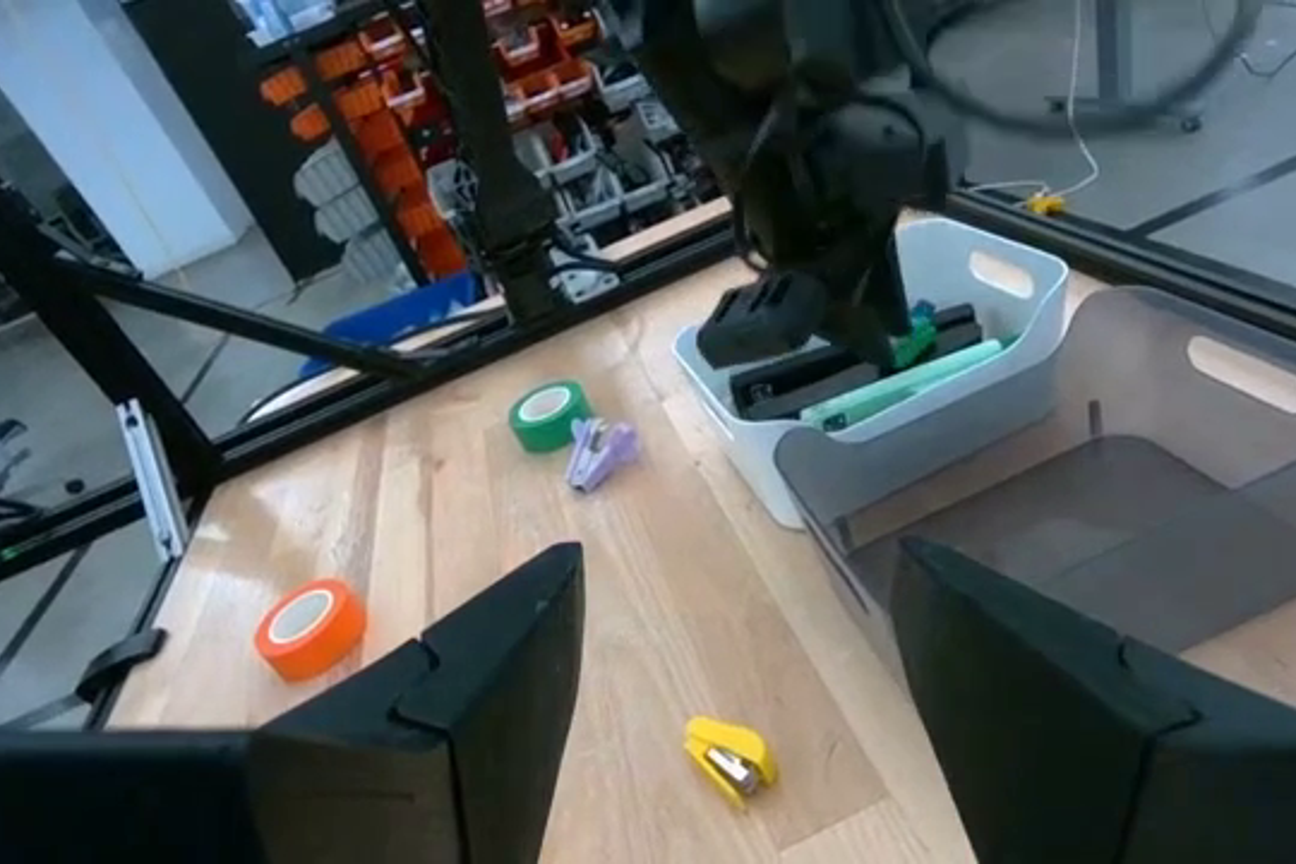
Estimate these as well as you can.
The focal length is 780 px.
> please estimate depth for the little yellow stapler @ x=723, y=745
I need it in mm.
Somewhere near 315 mm.
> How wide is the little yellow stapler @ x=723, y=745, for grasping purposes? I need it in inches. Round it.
1 in or so.
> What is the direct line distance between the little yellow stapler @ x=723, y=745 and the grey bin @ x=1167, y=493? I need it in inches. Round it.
Roughly 9 in.
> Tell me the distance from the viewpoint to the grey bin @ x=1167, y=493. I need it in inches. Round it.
14 in or so.
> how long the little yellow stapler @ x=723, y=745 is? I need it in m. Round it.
I make the little yellow stapler @ x=723, y=745 about 0.04 m.
